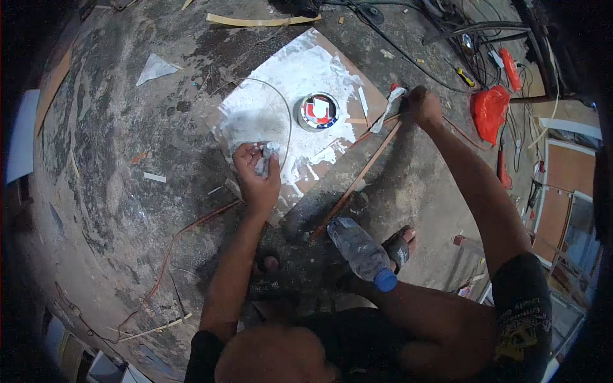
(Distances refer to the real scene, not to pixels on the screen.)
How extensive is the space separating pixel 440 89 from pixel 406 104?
0.621ft

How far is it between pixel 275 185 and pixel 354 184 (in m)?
0.205

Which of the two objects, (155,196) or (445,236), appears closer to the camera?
(155,196)

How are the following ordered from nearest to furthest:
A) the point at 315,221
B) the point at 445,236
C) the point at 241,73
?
the point at 241,73 → the point at 315,221 → the point at 445,236

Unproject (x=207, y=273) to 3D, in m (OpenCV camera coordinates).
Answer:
(-0.270, 0.206, 0.441)

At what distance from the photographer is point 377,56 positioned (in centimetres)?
40.0

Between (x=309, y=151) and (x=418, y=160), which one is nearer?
(x=309, y=151)

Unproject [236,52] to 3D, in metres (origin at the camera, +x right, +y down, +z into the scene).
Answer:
(-0.167, -0.329, 0.338)

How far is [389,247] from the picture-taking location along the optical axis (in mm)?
507

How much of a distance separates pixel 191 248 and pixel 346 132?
468 millimetres

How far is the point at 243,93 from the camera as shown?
0.364 m

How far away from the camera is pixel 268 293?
1.588 feet

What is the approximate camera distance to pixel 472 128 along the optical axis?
523 millimetres

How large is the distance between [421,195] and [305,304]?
47.8 cm

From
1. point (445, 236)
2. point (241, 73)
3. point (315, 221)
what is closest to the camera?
point (241, 73)

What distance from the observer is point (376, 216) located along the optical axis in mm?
502

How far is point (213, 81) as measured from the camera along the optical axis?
345 millimetres

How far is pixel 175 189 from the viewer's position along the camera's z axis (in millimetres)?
381

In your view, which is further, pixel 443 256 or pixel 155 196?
pixel 443 256

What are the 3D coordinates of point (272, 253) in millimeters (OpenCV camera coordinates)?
(-91, 139, 461)

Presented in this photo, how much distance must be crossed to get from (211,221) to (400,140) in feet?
1.701

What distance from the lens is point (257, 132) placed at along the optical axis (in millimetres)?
389

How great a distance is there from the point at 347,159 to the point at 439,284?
0.743 meters
